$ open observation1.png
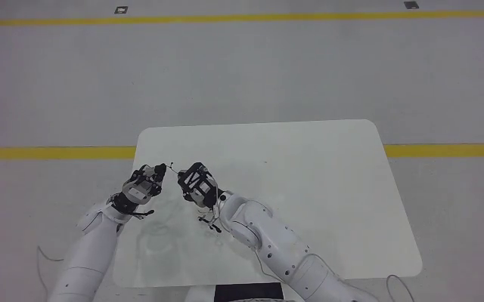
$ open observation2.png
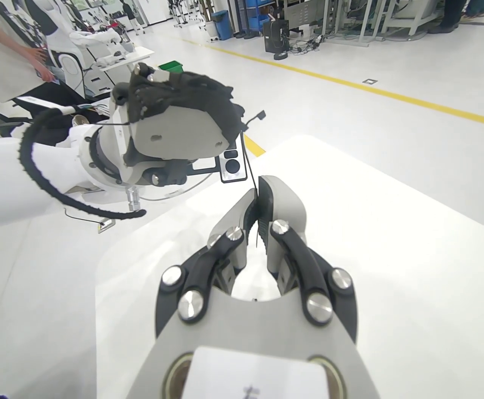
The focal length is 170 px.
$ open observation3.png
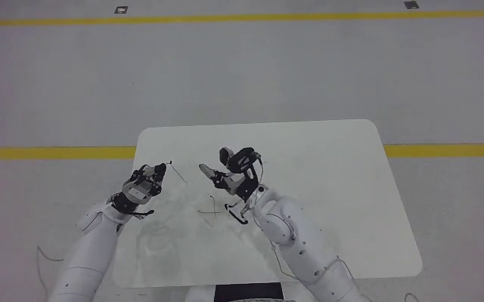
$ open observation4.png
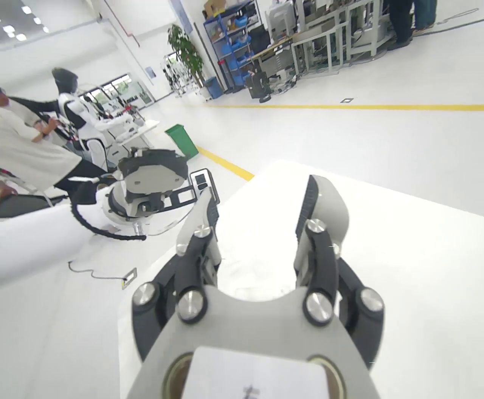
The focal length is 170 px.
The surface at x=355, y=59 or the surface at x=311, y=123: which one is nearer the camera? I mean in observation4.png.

Of the surface at x=355, y=59 and the surface at x=311, y=123, the camera is closer to the surface at x=311, y=123.

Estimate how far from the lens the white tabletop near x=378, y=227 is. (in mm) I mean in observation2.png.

The distance from the camera to the white tabletop near x=378, y=227 is 303 millimeters.

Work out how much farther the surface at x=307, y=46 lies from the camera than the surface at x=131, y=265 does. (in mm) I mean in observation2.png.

Along the optical axis, the surface at x=307, y=46 is offset behind the surface at x=131, y=265 by 2716 millimeters.

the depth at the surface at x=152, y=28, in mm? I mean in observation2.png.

Relative to the camera, the surface at x=152, y=28 sits at a depth of 4735 millimeters.

